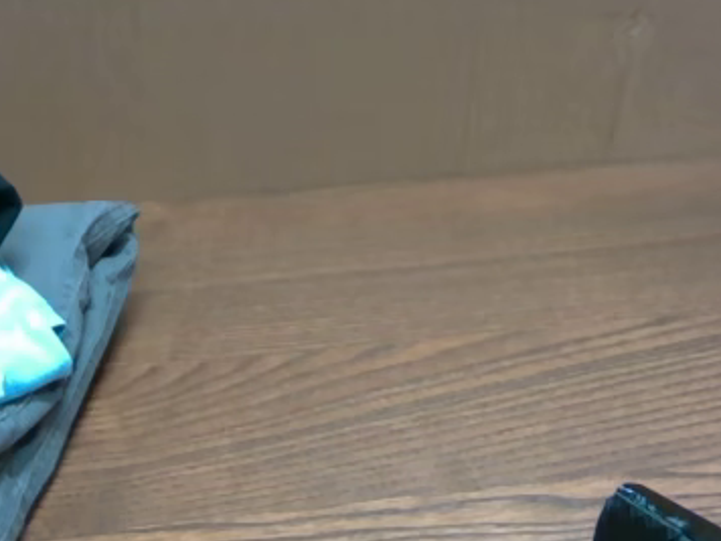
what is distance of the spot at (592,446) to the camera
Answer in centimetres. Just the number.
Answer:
33.9
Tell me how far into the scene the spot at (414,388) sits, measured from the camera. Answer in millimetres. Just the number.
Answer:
375
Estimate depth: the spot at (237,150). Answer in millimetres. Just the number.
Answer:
590
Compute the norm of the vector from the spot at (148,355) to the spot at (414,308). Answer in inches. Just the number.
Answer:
6.9
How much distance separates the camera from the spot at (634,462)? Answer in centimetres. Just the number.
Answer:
33.0
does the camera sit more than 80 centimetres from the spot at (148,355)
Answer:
No.
